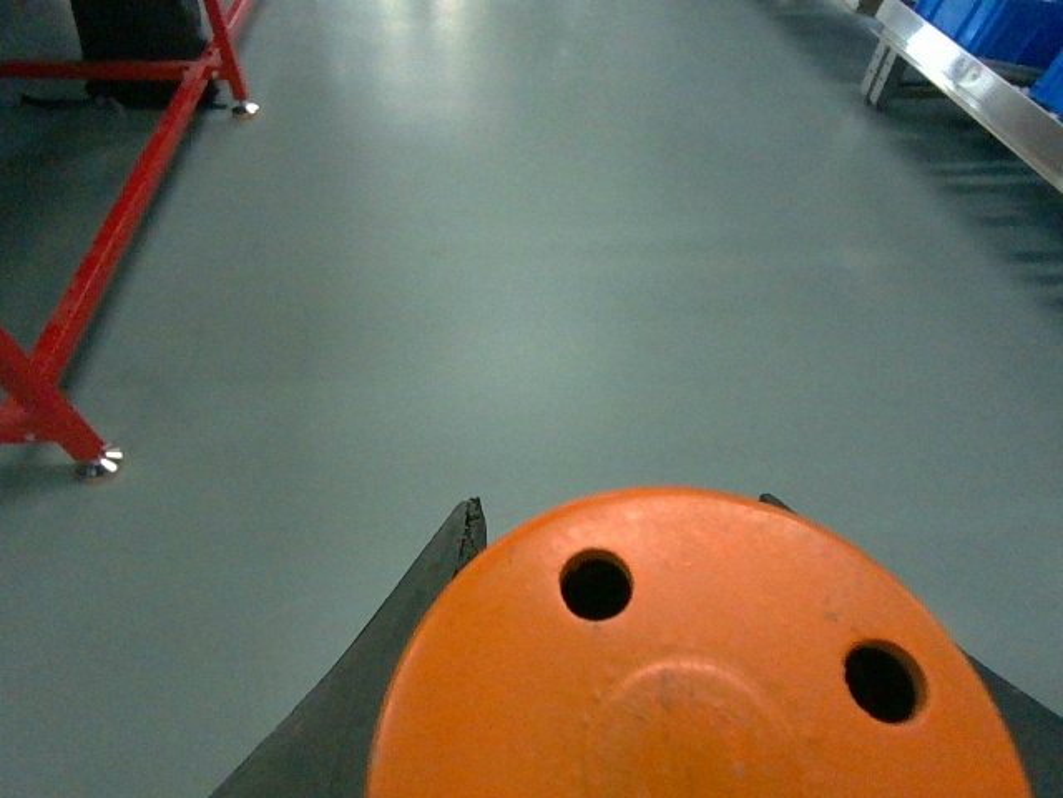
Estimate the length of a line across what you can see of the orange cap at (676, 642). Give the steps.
True size ~ 5.9 cm
Opposite edges: (409, 642), (952, 642)
Apparent size = 952 - 409 = 543 px
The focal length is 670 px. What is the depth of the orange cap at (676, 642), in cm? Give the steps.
Distance from the camera = focal length * true size / apparent size = 670 * 5.9 / 543 = 7.3 cm
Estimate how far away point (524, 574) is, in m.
0.076
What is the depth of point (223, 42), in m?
1.907
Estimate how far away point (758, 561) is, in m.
0.072
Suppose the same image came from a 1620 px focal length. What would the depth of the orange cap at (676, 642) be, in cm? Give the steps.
Distance from the camera = focal length * true size / apparent size = 1620 * 5.9 / 543 = 17.6 cm
